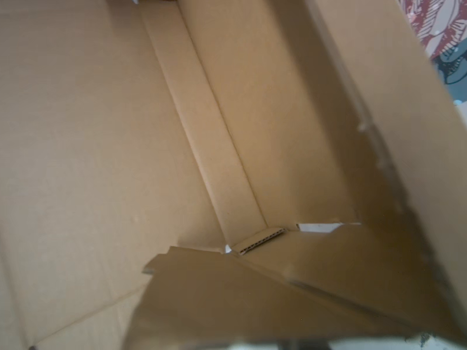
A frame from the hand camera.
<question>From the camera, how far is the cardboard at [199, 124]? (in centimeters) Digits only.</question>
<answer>21.2</answer>
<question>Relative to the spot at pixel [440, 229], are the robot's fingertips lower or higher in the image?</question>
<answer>lower</answer>
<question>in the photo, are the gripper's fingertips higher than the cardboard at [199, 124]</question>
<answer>no</answer>
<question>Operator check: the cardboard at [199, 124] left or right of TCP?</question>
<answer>left</answer>
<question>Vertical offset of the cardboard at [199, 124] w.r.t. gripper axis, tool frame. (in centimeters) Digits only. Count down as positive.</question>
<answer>-3.7</answer>
